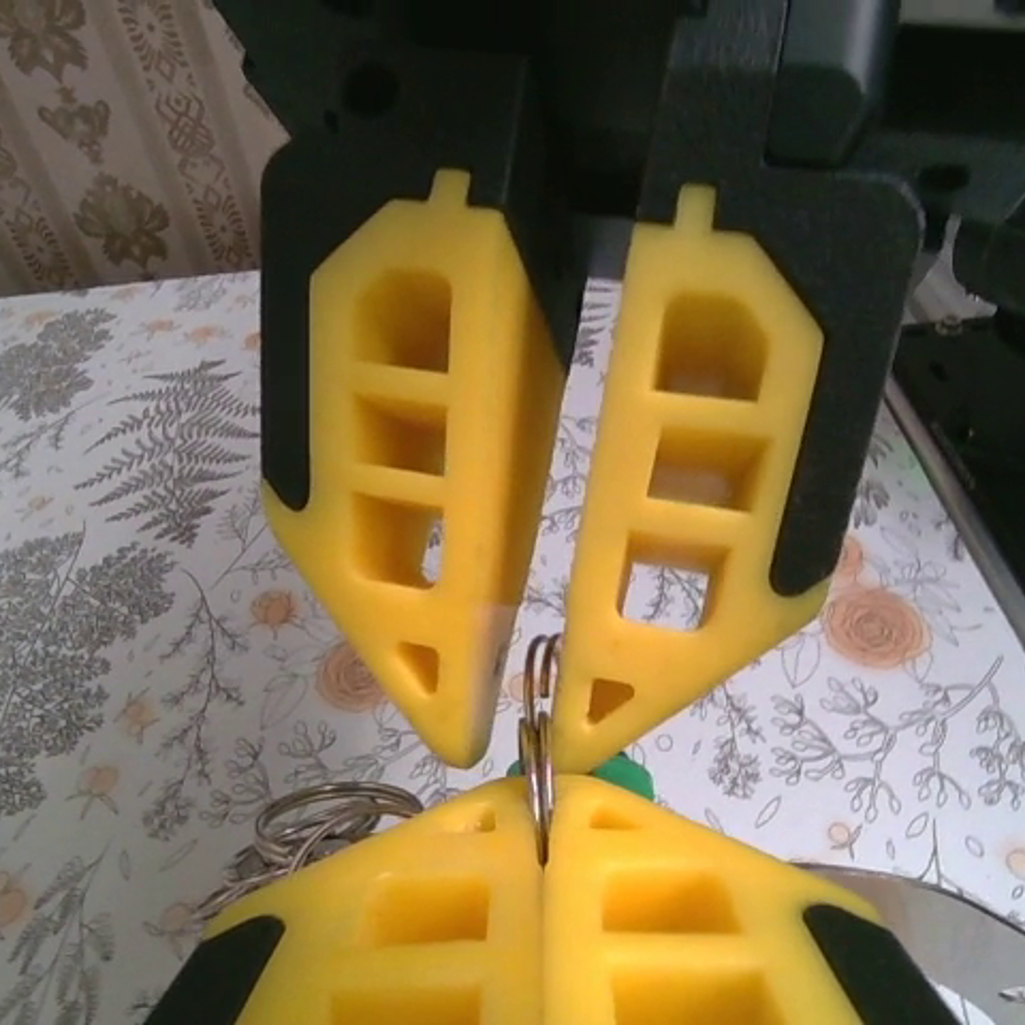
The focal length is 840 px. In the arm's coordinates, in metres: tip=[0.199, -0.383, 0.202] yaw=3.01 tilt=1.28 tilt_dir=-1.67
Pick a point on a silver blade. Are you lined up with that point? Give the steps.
Silver blade: at (968, 949)
Where the gripper would land if lowered vertically: below the picture
Offset right in the picture ≈ 0.106 m
Offset up in the picture ≈ 0.044 m
Picture right, in the arm's axes = (cos(yaw), sin(yaw)) = (cos(3.01), sin(3.01)) = (-0.991, 0.131)
Picture up, in the arm's axes = (-sin(yaw), cos(yaw)) = (-0.131, -0.991)
Move = offset right × picture right + offset up × picture up = 0.106 × (-0.991, 0.131) + 0.044 × (-0.131, -0.991) = (-0.111, -0.030) m
Target = tip + move = (0.199, -0.383) + (-0.111, -0.030) = (0.088, -0.413) m
Length of the move = √((-0.111)² + (-0.030)²) = 0.115 m
Lined up (within 0.02 m)? 0.115 ≥ 0.02, so no
